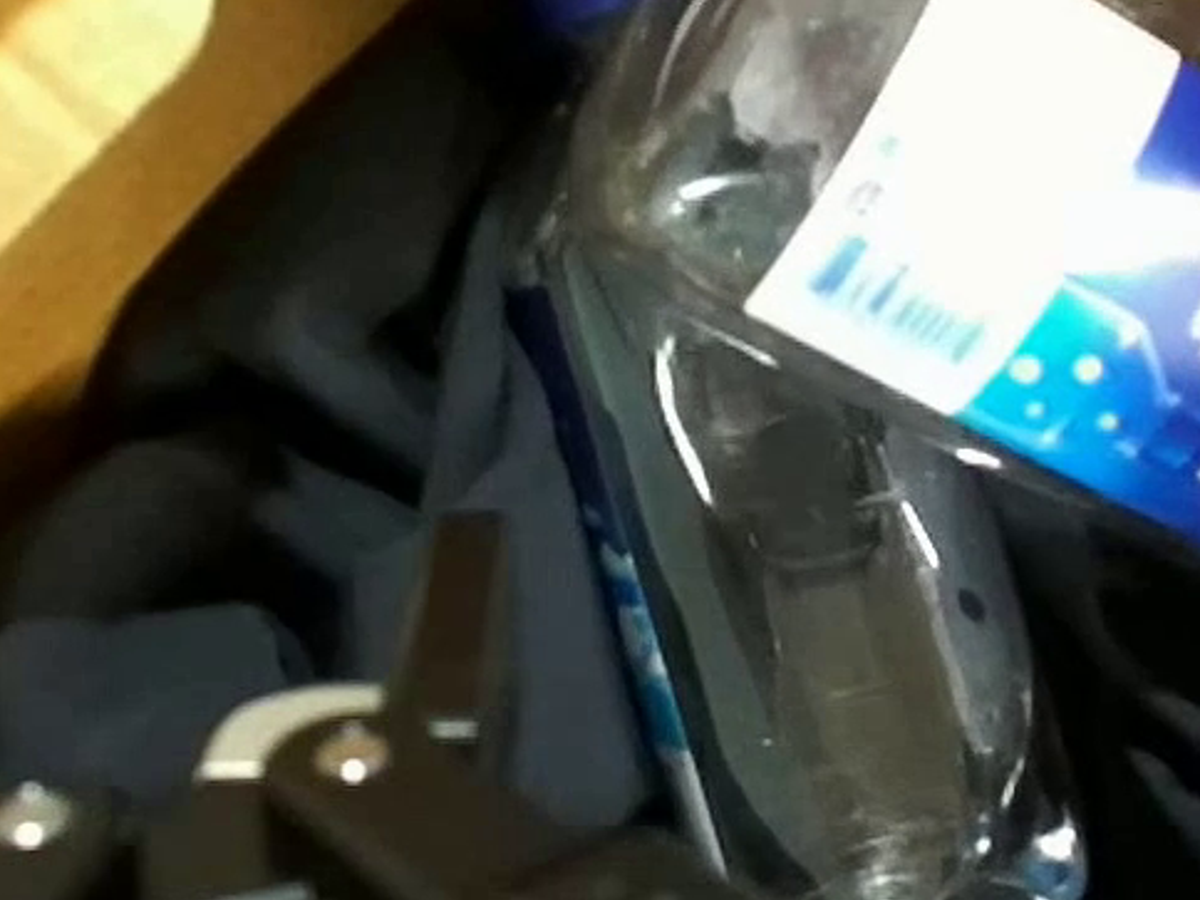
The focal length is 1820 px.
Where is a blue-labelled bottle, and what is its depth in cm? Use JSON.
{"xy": [794, 529], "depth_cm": 26.6}
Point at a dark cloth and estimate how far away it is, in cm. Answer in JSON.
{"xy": [321, 412], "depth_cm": 26.9}
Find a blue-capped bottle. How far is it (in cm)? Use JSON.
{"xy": [958, 157], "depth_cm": 20.2}
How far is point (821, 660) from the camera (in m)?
0.269
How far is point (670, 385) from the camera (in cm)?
26.3
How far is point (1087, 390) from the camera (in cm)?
21.5
